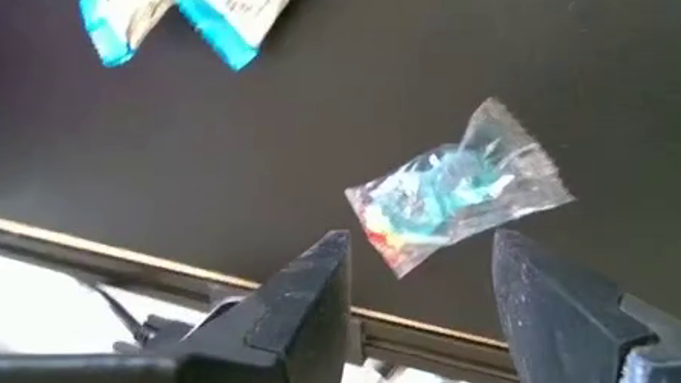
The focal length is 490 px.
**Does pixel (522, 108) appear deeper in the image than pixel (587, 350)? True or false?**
True.

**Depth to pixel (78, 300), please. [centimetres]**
31.4 cm.

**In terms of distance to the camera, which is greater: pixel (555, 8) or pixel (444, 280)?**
Pixel (444, 280).

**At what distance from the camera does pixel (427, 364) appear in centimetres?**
20.7 cm.

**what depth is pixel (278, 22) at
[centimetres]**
18.0 cm.

